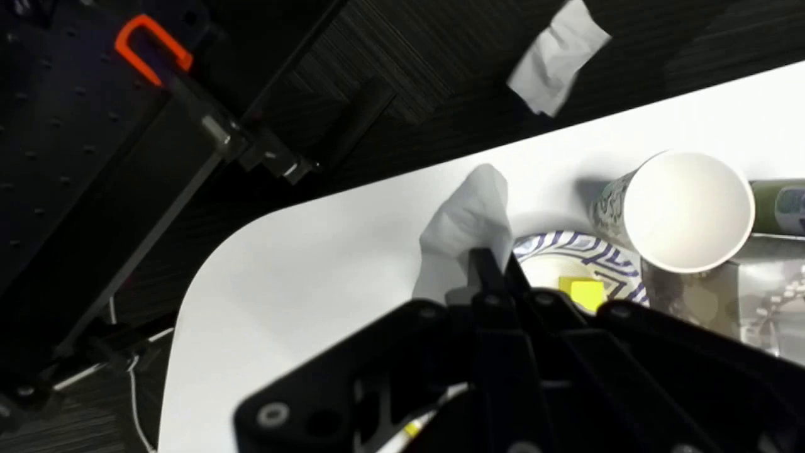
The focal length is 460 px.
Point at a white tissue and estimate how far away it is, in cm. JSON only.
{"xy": [574, 38], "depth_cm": 114.4}
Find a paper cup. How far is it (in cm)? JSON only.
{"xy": [675, 211], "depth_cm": 34.1}
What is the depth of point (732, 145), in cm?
43.3
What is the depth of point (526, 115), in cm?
122.2
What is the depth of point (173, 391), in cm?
45.7
